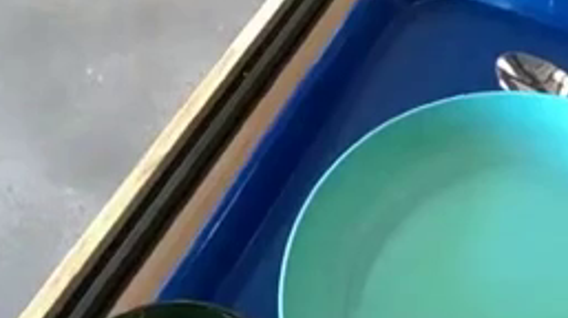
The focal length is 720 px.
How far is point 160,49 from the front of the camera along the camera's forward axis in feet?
5.837

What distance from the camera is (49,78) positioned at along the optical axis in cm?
178.7

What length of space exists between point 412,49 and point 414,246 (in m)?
0.160

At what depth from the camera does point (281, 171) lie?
45.3 cm

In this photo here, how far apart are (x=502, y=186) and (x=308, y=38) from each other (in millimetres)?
180

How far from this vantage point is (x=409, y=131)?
425 millimetres

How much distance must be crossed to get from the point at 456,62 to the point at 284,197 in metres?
0.155

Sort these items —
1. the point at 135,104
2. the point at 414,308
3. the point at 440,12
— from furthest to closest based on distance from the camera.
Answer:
the point at 135,104 > the point at 440,12 > the point at 414,308

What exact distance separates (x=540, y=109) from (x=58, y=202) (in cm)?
132.1

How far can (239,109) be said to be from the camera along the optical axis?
0.487 meters

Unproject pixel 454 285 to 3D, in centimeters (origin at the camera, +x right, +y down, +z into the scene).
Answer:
(9.5, 7.1, 39.1)

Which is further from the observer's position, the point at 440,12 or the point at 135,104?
the point at 135,104

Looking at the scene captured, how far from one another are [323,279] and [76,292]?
14.0 centimetres

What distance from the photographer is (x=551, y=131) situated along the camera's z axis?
0.419 m

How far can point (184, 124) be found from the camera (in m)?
0.482

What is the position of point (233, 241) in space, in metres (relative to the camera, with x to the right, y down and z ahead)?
(-0.028, 0.049, 0.428)

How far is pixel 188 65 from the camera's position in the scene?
1.737m

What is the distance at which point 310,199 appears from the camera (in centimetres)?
40.0

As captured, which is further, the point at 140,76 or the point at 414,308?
the point at 140,76

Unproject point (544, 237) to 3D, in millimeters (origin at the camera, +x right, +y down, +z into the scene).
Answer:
(151, 44, 397)

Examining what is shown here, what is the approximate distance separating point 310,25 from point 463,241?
0.673 ft

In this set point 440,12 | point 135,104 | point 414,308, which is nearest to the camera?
point 414,308

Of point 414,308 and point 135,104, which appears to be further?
point 135,104
